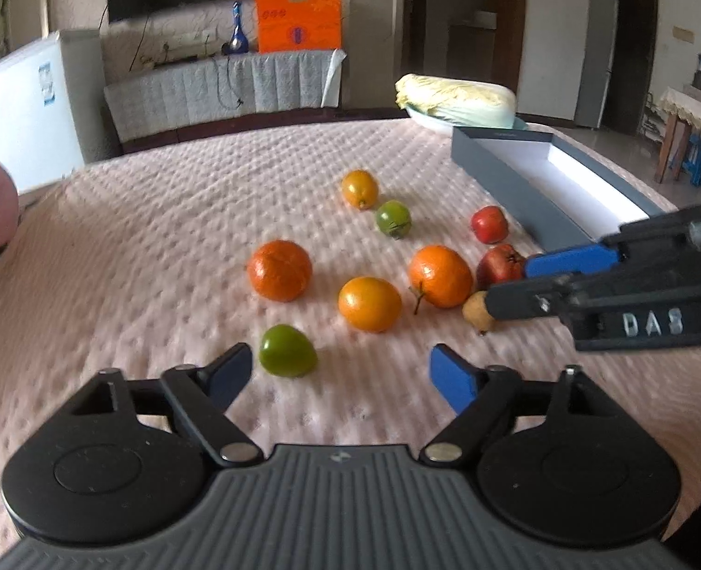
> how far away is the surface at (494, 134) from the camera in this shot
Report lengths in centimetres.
39.4 cm.
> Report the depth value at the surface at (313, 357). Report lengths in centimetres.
17.5 cm.
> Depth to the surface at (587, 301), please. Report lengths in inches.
3.9 in.
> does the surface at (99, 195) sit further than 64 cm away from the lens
Nope.
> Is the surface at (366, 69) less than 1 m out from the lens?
Nope.
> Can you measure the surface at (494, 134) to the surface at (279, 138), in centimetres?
29.2 cm.
